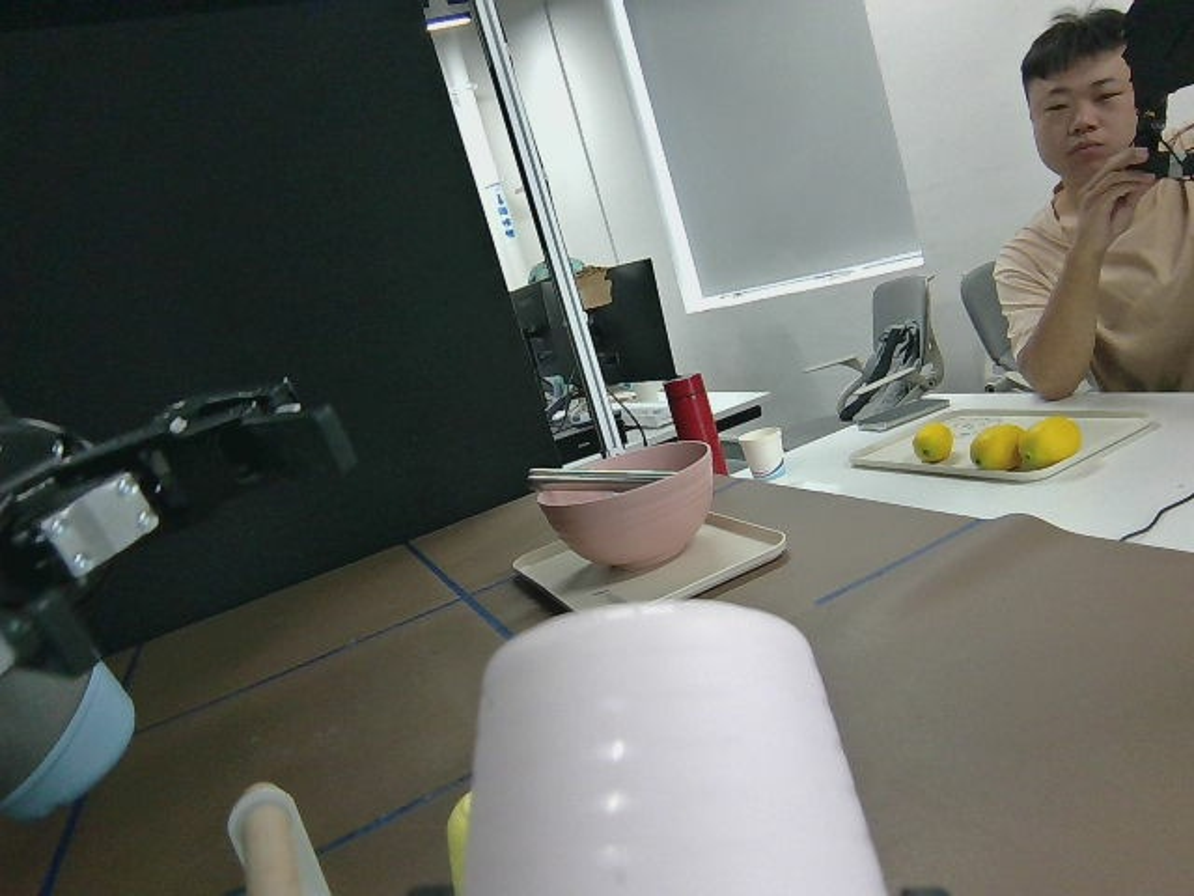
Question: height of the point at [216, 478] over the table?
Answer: 10.7 inches.

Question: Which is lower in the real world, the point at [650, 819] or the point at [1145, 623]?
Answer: The point at [1145, 623].

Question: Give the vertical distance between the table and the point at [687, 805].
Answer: 9.1 inches.

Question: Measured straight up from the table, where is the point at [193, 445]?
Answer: 11.2 inches.

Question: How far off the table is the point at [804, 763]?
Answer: 8.9 inches.

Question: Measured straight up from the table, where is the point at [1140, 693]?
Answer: 0.0 inches.

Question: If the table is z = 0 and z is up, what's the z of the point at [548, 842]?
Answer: 9.1 inches.

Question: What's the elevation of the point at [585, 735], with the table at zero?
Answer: 9.4 inches.

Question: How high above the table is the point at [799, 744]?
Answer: 9.0 inches.

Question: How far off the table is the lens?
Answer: 11.7 inches.

